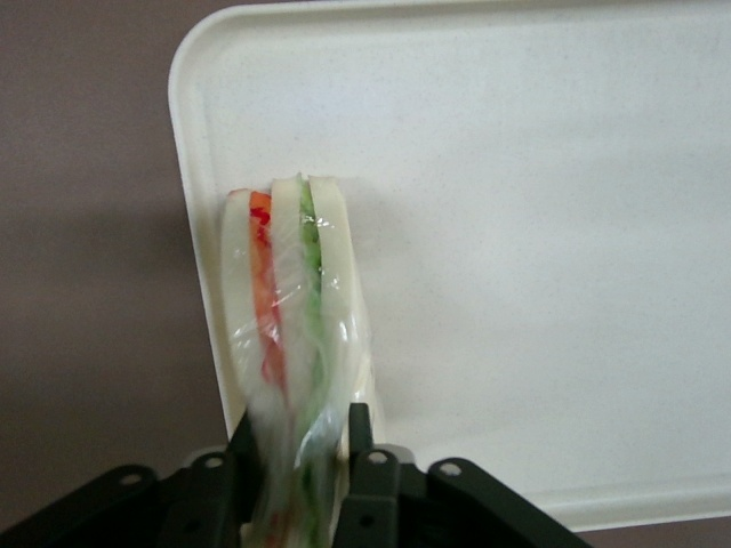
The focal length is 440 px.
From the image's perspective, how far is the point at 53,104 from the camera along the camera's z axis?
18.5 centimetres

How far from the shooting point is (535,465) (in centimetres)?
24.4

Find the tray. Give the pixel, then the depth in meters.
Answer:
[515, 227], 0.209 meters

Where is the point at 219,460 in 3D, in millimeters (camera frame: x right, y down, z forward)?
(-40, 49, 120)

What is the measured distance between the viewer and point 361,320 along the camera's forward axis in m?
0.156

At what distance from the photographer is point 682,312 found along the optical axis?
22.6 centimetres

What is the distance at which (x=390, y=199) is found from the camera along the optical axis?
20.3cm

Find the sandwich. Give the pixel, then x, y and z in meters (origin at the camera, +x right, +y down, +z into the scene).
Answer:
(287,297), at (-0.026, 0.006, 0.139)

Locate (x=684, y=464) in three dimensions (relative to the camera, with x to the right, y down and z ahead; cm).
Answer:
(17.9, 10.5, 25.0)

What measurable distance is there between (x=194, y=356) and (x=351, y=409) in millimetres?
105

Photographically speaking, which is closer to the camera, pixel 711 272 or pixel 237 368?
pixel 237 368

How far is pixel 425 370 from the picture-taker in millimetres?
225

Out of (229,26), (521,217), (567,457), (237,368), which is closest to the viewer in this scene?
(237,368)

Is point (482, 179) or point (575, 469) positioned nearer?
point (482, 179)

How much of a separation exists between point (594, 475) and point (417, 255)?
0.165 metres

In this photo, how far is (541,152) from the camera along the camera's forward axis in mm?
201

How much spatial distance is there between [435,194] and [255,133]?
8.4 cm

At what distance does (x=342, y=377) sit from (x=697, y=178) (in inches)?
7.70

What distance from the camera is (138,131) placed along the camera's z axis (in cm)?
19.0
